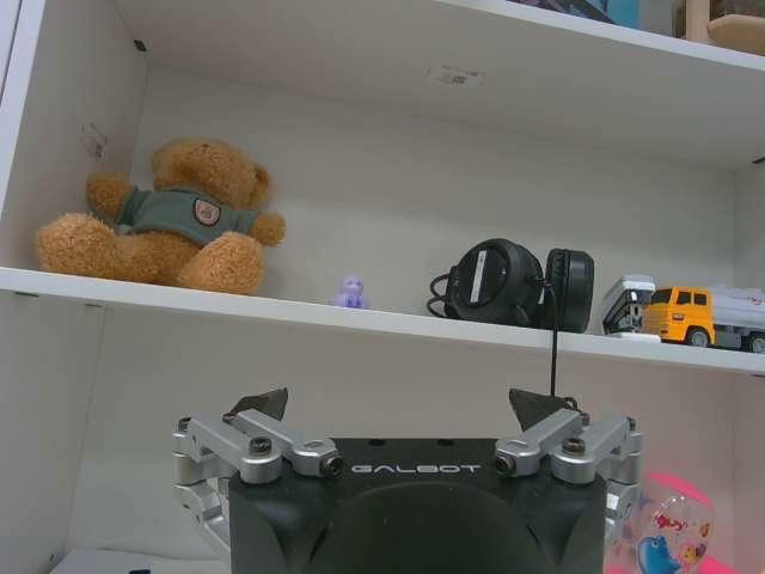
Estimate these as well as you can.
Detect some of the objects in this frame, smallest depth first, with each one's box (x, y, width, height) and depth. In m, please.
1. black headphones: [427, 238, 167, 94], 0.489 m
2. small purple figurine: [331, 275, 38, 35], 0.513 m
3. brown teddy bear: [37, 139, 247, 155], 0.526 m
4. clear pink plastic container: [606, 474, 129, 100], 0.610 m
5. yellow toy truck: [643, 287, 122, 66], 0.615 m

